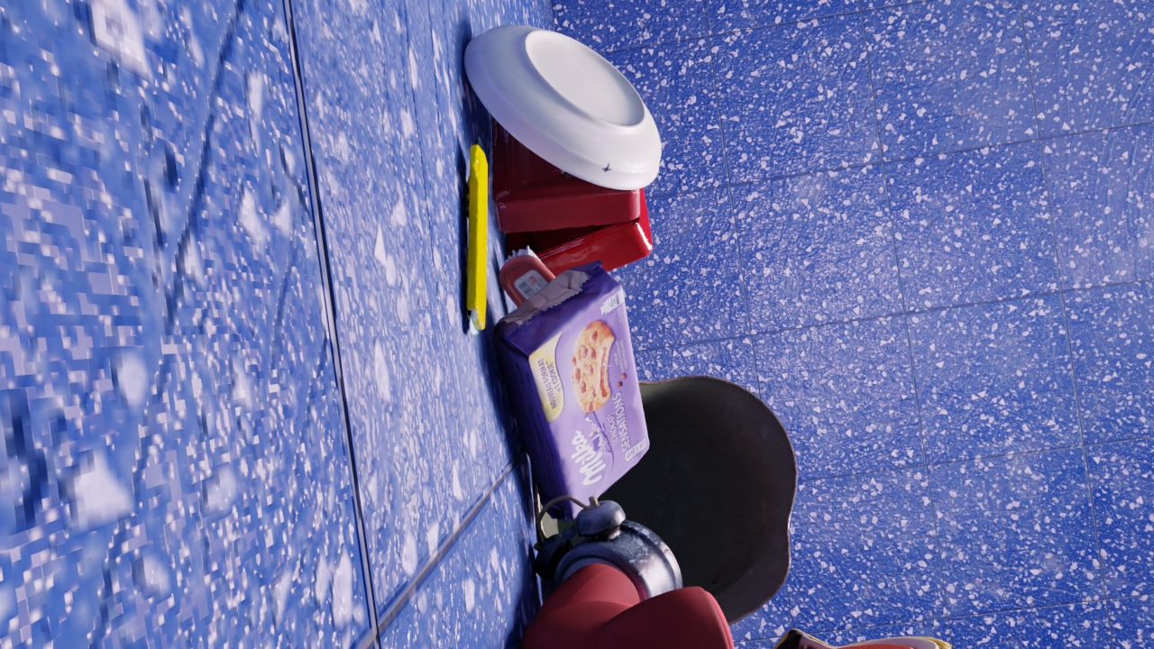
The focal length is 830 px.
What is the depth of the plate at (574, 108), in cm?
65.9
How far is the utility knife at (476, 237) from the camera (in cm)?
52.8
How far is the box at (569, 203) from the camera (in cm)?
74.7
